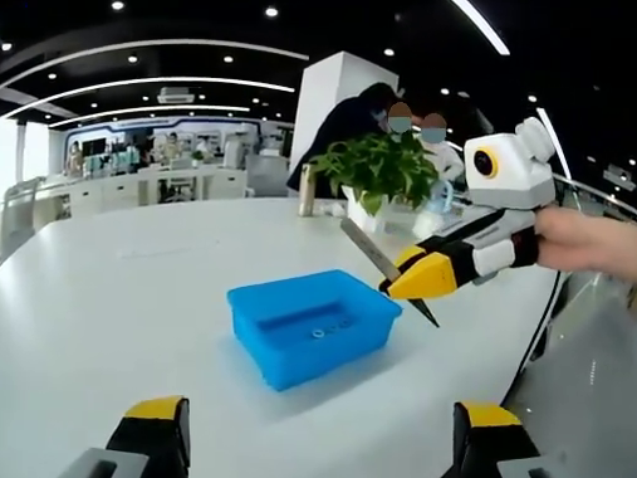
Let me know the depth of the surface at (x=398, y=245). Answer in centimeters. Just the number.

71.8

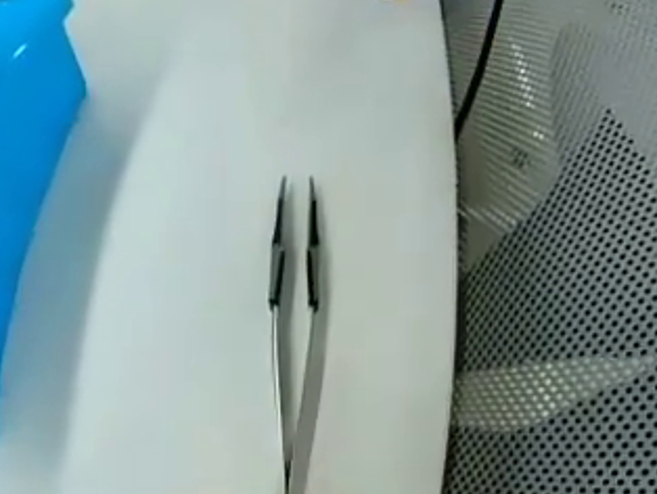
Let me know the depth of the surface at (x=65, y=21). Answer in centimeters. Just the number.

18.6

